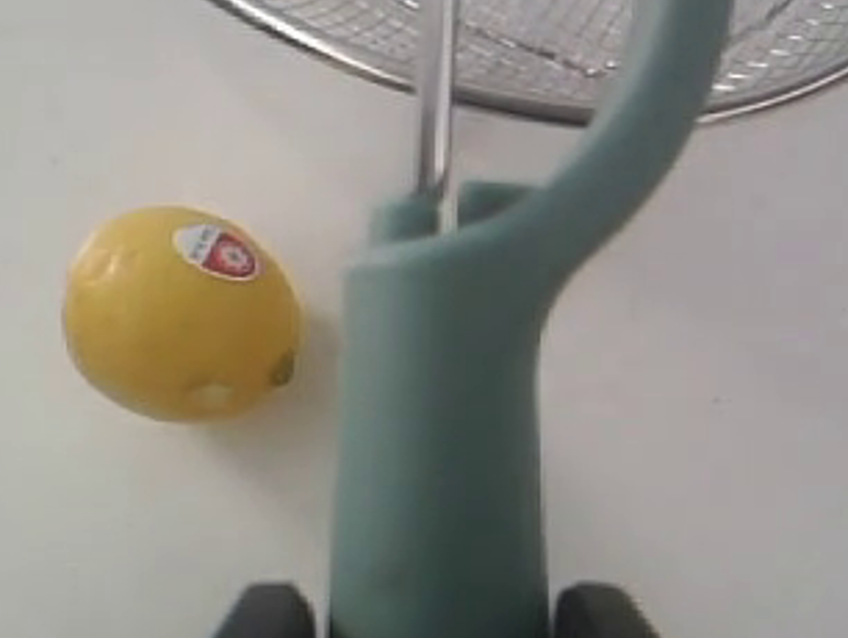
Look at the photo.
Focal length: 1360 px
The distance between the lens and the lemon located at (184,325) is 0.335 meters.
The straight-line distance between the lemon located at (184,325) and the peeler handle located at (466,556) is 0.234 meters.
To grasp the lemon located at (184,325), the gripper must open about 0.060 meters.
